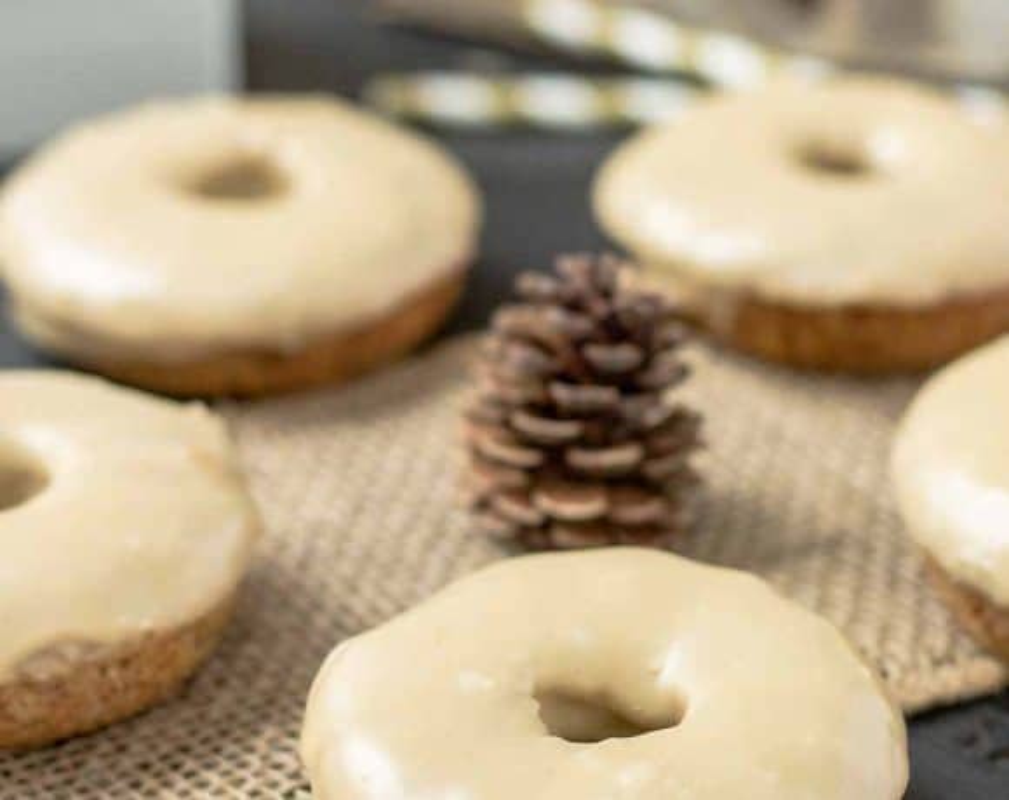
true width of the pine cone = 3.5cm.
the pine cone z-depth = 43.9cm.
